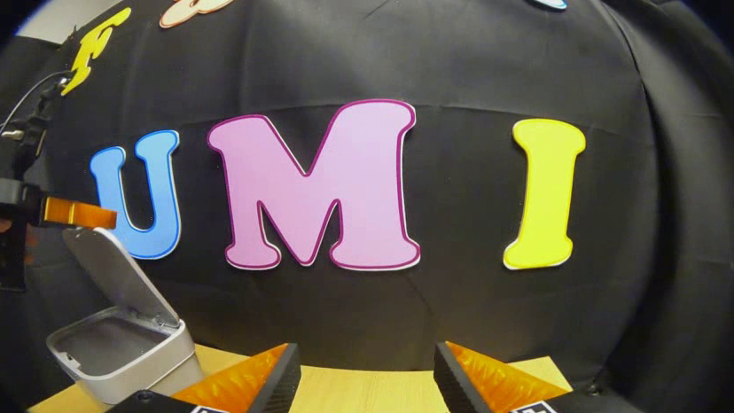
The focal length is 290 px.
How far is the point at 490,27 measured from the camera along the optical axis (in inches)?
16.56

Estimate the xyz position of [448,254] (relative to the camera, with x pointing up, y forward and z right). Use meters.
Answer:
(-0.095, 0.483, 0.145)

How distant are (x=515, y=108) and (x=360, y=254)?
412 mm

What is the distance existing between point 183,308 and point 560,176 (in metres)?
0.888

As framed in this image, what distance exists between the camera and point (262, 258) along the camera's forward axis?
49.2cm

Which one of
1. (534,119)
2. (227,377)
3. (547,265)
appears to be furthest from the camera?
(547,265)

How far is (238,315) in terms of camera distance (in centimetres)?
53.3

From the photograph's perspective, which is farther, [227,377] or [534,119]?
[534,119]

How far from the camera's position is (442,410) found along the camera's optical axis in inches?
16.25

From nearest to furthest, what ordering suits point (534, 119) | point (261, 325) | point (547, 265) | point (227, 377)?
point (227, 377) < point (534, 119) < point (547, 265) < point (261, 325)

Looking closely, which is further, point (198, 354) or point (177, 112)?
point (198, 354)

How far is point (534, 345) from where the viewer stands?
521 mm

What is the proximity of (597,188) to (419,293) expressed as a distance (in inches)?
17.85

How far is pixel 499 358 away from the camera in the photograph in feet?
1.755

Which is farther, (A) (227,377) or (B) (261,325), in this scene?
(B) (261,325)

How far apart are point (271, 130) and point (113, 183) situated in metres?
0.422

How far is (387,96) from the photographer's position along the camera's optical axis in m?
0.440

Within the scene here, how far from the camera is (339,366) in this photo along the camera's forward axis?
55.8cm

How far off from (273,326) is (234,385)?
0.516 metres

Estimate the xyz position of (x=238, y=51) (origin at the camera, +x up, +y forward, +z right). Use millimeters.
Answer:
(349, 437, -242)

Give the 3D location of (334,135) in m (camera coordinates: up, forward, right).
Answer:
(0.132, 0.447, -0.051)

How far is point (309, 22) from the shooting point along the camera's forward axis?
1.416 feet

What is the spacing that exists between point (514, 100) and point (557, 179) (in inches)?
7.21
